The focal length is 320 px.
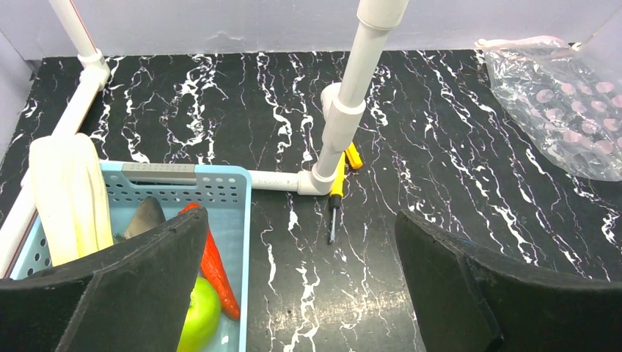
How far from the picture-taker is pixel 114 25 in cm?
52.2

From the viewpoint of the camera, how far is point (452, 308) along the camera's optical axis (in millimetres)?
92

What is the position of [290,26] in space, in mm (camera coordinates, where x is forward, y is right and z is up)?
(583, -28, 283)

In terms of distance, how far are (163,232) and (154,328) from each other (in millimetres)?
30

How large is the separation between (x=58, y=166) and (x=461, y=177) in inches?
20.74

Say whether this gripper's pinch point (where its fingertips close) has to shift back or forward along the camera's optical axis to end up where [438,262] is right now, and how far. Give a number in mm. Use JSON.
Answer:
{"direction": "back", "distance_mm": 47}

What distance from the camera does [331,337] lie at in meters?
0.357

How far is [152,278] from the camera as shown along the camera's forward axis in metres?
0.096

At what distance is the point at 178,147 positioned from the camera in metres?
0.473

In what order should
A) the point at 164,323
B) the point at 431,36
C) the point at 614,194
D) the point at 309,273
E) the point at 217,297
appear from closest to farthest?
the point at 164,323
the point at 217,297
the point at 309,273
the point at 614,194
the point at 431,36

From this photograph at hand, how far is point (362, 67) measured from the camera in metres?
0.268

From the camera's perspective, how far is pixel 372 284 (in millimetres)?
394

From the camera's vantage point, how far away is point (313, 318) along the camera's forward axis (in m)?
0.366

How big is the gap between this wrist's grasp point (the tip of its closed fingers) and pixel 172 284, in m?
0.062

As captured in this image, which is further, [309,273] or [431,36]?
[431,36]

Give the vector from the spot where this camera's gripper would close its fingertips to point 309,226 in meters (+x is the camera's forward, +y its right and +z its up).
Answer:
(0.278, 0.009, -0.047)

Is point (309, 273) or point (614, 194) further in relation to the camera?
point (614, 194)

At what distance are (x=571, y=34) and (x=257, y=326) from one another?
926 mm

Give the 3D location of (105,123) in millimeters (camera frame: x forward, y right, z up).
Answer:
(482, -306, 85)

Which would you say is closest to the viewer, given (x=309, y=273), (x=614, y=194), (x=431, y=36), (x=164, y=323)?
(x=164, y=323)

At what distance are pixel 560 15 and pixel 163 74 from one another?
83.4 cm

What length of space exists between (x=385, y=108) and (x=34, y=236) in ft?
1.692

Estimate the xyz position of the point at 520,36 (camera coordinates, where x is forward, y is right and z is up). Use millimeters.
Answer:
(709, 488, 324)

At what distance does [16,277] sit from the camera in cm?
28.2

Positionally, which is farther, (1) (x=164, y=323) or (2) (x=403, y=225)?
(2) (x=403, y=225)

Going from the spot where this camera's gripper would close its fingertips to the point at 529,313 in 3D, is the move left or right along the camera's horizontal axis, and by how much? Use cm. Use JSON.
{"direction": "right", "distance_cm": 4.6}

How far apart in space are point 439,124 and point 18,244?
0.625 m
